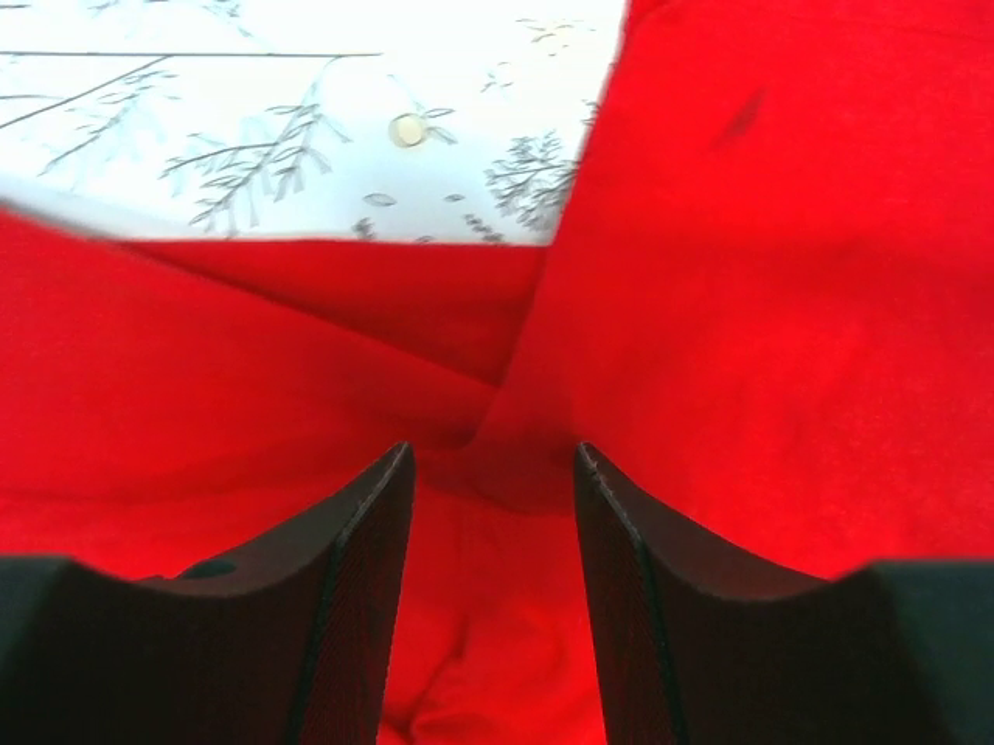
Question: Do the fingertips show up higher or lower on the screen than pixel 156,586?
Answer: The fingertips are higher in the image.

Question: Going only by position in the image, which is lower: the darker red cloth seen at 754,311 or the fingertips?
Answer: In the image, the fingertips appear lower than the darker red cloth seen at 754,311.

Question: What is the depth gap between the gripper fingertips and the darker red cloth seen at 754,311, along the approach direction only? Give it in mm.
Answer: Close to 36 mm.

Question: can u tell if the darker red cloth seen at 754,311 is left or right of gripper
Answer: Right for the darker red cloth seen at 754,311.

